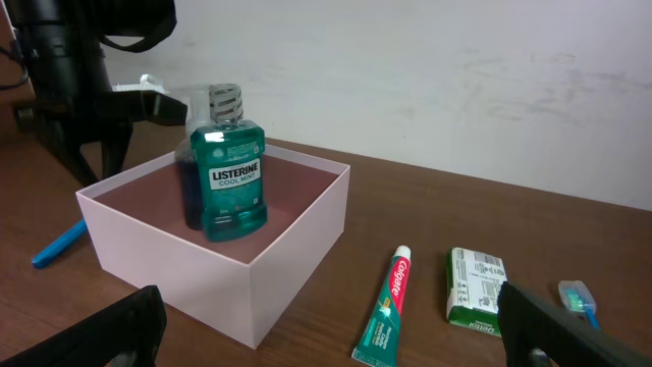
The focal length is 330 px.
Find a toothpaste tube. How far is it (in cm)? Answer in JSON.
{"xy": [374, 352], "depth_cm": 26.3}
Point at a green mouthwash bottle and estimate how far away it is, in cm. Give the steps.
Position in the image: (227, 142)
Endpoints: (220, 85), (241, 236)
Apparent span = sqrt((241 - 220)^2 + (236 - 85)^2) = 152 px
Actual span ≈ 16.8 cm
Distance from the camera = focal length * actual span / apparent span = 330 * 16.8 / 152 = 36.5 cm
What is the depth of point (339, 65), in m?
0.587
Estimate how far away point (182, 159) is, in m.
0.362
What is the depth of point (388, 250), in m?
0.394
